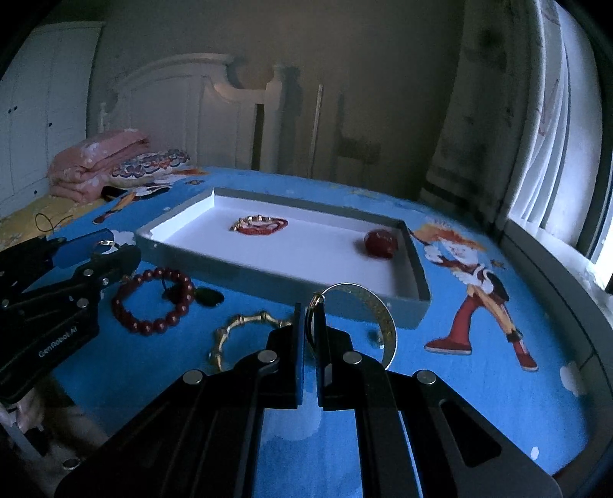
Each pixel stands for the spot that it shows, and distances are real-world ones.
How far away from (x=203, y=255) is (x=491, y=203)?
61.0 centimetres

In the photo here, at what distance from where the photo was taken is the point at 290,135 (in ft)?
3.127

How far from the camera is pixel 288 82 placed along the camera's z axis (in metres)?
0.834

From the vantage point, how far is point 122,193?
66.6cm

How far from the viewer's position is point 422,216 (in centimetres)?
45.1

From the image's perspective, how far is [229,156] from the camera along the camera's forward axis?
102.8cm

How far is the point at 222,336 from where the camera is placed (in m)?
0.152

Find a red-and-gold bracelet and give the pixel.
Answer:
(259, 224)

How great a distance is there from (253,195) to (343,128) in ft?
2.450

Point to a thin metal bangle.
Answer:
[377,309]

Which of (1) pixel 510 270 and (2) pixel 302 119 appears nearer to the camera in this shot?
(1) pixel 510 270

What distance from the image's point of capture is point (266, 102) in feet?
2.784

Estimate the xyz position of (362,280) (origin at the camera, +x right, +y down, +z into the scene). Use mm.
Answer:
(54, 28, 234)

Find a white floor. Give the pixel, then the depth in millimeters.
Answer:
(284, 253), 261 millimeters

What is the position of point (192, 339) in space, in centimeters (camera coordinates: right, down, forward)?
(-8.5, 6.4, 15.1)

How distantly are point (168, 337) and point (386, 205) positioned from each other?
0.459m

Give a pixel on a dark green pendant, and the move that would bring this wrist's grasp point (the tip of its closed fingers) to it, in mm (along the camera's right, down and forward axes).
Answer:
[209, 297], offset (-85, 1, 57)

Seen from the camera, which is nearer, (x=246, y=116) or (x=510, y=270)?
(x=510, y=270)

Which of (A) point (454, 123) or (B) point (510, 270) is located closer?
(B) point (510, 270)

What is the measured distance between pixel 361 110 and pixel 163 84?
42.30 inches

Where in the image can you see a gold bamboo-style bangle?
(236, 328)

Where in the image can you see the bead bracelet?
[153,302]

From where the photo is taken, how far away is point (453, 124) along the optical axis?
0.569 metres
